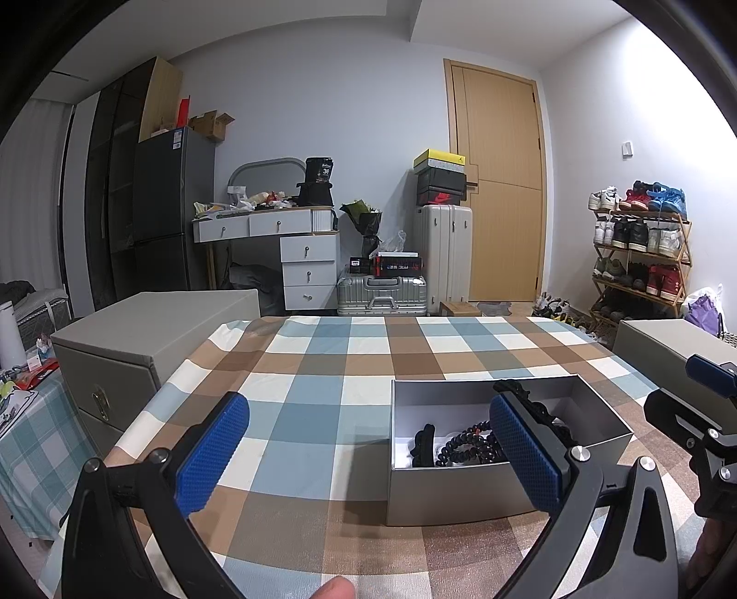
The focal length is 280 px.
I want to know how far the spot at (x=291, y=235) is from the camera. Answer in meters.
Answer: 1.604 m
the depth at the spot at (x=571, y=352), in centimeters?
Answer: 39.3 cm
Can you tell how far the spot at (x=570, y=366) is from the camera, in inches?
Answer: 13.7 in
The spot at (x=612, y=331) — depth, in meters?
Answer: 1.196 m
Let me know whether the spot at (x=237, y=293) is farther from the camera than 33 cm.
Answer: Yes
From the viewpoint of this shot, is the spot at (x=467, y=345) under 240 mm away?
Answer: No
